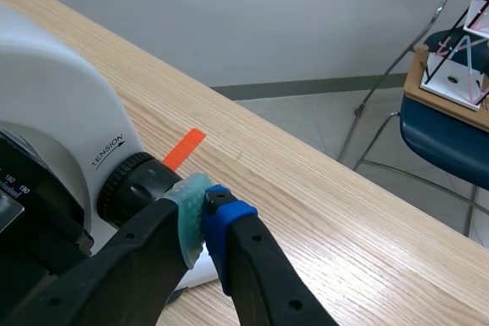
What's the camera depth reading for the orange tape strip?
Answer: 0.412 metres
